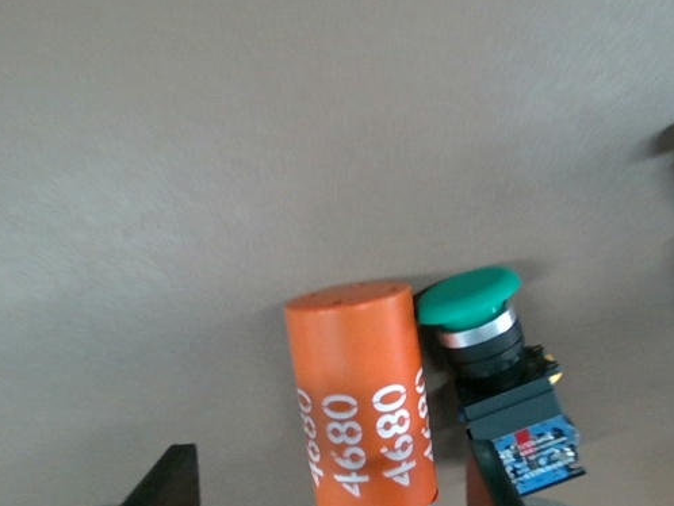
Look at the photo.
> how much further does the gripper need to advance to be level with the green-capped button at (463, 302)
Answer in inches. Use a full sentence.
The forward offset of the green-capped button at (463, 302) from the gripper's fingertips along the tool axis is 0.8 in.
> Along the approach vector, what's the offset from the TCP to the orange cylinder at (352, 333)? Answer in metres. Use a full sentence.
The approach-axis offset between the TCP and the orange cylinder at (352, 333) is 0.013 m.
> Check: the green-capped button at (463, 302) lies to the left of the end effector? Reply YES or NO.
NO
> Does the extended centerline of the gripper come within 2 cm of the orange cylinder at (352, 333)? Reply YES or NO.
NO
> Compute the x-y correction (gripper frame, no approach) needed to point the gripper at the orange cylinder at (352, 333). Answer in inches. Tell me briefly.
Go 0.2 in to the right and 1.5 in up.
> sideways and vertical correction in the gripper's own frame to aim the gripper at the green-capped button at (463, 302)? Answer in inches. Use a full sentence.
Move the gripper 1.7 in to the right and 1.8 in up.
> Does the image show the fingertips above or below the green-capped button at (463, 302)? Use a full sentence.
The fingertips appear below the green-capped button at (463, 302) in the image.
